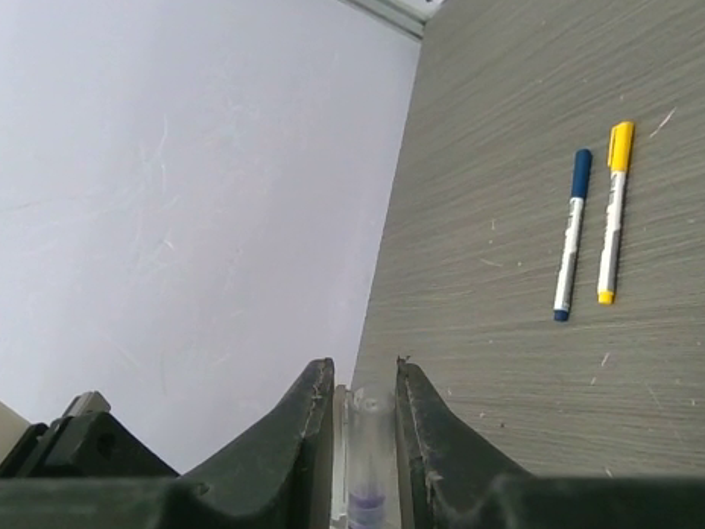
<question>In this image, which is closer: the spot at pixel (682,318) or the spot at pixel (260,300)?
[a] the spot at pixel (682,318)
[b] the spot at pixel (260,300)</question>
<answer>a</answer>
<question>Tell me the distance between the spot at pixel (455,181) and the spot at pixel (69,32).
[a] 0.860 meters
[b] 0.275 meters
[c] 0.486 meters
[d] 1.519 meters</question>
<answer>c</answer>
<question>How far off is the spot at pixel (619,63) from whoever took this picture?
[a] 0.470 meters
[b] 0.265 meters</question>
<answer>a</answer>
